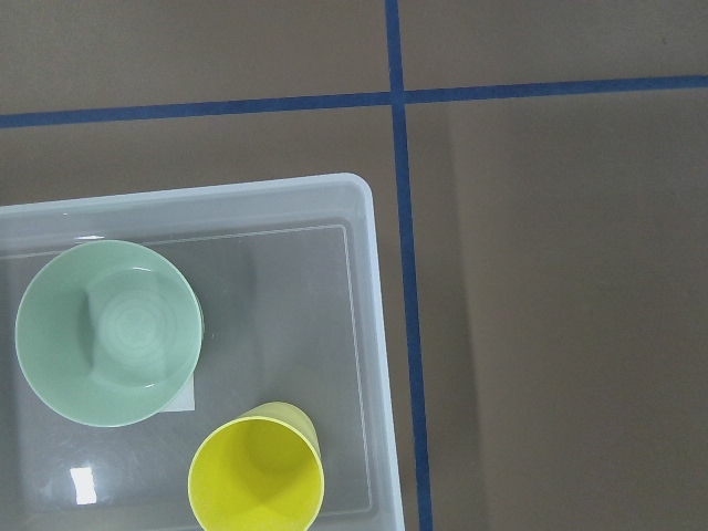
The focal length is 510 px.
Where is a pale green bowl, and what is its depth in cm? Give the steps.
Position in the image: (108, 332)
Edge pixels: (42, 268), (174, 399)
Size in the image = √((174 - 42)² + (399 - 268)²) = 186 px
True size ≈ 12.6 cm
Depth = focal length · true size / size in the image = 510 · 12.6 / 186 = 34.5 cm
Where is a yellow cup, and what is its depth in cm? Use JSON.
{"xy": [254, 478], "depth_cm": 35.6}
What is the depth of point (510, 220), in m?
0.383
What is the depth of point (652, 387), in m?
0.381
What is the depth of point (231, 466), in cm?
34.6
